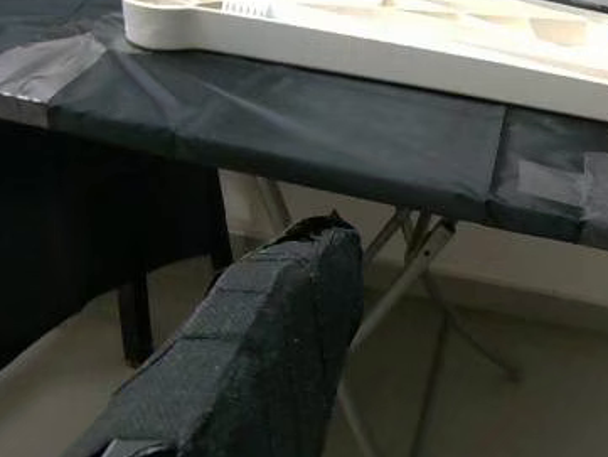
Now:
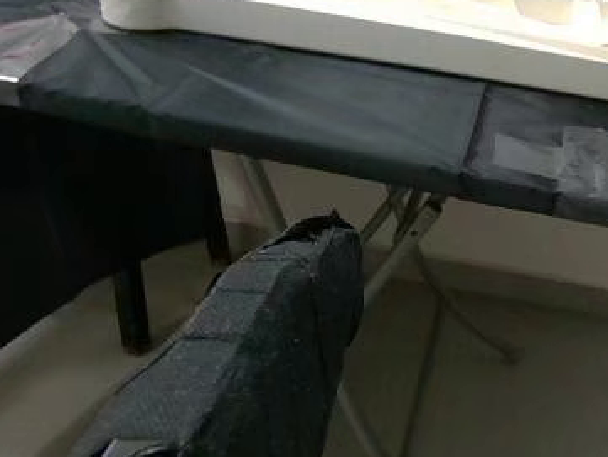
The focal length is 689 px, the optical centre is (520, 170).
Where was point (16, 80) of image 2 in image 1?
[45, 101]
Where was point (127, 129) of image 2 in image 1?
[154, 151]
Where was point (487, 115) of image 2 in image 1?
[509, 140]
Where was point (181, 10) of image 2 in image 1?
[205, 31]
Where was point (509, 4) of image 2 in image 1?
[525, 26]
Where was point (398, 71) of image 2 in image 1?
[418, 94]
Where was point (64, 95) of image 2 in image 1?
[93, 117]
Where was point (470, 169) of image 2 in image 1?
[497, 196]
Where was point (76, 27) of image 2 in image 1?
[103, 48]
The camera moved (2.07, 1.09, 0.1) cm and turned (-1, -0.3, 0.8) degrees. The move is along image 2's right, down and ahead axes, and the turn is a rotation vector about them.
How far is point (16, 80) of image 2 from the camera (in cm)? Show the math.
Same point in image 1: (45, 101)
Lens distortion: small
With the camera's turn undone = (45, 101) rotated by (1, 0.3, -0.8) degrees = (48, 96)
Shift in x = 48 - 16 = 32 px
Pixels from centre = 48 - 520 = -472 px
Depth = (focal length * move right - pixels from centre * move ahead) / shift = (689 * 2.07 - (-472) * 0.1) / 32 = (1426.23 - (-47.2)) / 32 = 1473.43 / 32 = 46.0 cm
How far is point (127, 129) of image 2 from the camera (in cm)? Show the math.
Same point in image 1: (154, 151)
Lens distortion: small
With the camera's turn undone = (154, 151) rotated by (1, 0.3, -0.8) degrees = (158, 144)
Shift in x = 158 - 127 = 31 px
Pixels from centre = 158 - 520 = -362 px
Depth = (focal length * move right - pixels from centre * move ahead) / shift = (689 * 2.07 - (-362) * 0.1) / 31 = (1426.23 - (-36.2)) / 31 = 1462.43 / 31 = 47.2 cm
